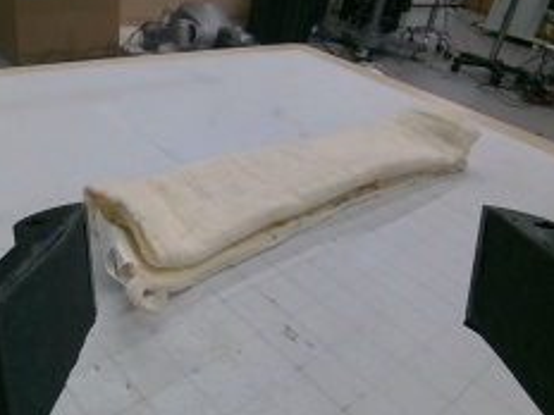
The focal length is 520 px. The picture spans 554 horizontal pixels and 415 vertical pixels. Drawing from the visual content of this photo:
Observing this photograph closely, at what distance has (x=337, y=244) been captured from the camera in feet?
0.976

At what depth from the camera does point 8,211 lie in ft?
0.859

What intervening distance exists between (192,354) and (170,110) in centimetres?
25.7

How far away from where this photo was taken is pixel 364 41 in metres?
3.575

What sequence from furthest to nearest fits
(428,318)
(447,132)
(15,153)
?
(447,132) → (15,153) → (428,318)

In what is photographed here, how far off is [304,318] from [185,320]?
0.055 metres

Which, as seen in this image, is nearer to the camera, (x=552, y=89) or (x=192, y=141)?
(x=192, y=141)

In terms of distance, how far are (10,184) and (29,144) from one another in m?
0.054

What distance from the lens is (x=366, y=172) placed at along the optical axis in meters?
0.326

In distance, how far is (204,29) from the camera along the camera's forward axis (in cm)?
253.2

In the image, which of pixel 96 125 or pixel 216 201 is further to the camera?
pixel 96 125

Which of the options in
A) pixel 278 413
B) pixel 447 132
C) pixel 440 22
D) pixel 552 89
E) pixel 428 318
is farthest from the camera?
pixel 440 22

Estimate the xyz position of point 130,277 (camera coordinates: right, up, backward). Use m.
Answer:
(-0.064, -0.031, -0.221)

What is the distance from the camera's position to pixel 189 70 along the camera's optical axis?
516 millimetres

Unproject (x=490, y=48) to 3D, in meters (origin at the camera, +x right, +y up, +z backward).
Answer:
(1.584, 1.186, -4.013)

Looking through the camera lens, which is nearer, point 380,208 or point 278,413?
point 278,413

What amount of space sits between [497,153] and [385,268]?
0.245 m

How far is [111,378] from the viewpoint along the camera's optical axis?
0.188 metres

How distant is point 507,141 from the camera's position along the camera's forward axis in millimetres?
503

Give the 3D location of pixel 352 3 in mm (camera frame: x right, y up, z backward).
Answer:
(554, 1531, -3949)

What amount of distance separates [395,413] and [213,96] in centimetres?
33.2

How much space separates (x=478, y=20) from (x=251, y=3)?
2079 millimetres

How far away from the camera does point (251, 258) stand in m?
0.269
